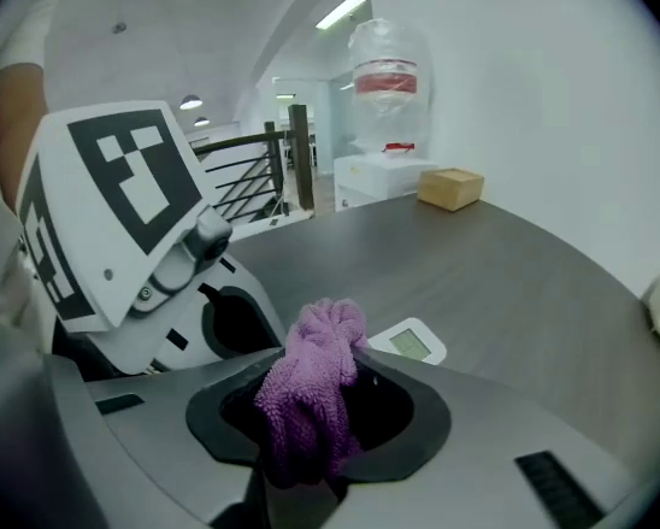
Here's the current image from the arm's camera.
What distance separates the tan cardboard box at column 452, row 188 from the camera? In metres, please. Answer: 0.394 m, roughly.
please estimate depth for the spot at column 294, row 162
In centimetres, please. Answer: Around 182.6 cm.
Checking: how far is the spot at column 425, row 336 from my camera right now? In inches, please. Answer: 6.6 in, roughly.
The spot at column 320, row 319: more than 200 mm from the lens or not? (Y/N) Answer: N
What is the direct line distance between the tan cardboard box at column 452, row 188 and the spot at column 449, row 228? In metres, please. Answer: It comes to 0.132 m.
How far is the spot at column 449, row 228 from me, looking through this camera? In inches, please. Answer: Estimated at 13.8 in.
